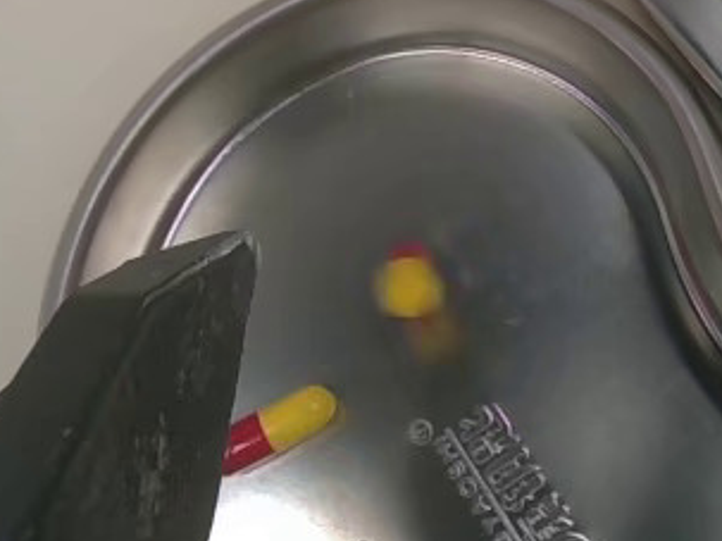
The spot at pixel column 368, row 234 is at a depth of 16.8cm.
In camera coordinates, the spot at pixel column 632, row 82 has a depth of 14.8cm.
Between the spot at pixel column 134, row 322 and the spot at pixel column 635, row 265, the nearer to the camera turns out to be the spot at pixel column 134, row 322.
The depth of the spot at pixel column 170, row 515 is 8.0cm.
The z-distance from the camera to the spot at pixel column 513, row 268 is 16.4cm.
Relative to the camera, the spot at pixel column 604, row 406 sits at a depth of 15.6cm.
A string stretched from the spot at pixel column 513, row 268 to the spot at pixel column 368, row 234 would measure 2.6cm.
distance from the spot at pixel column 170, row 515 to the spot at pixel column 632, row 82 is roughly 10.3cm
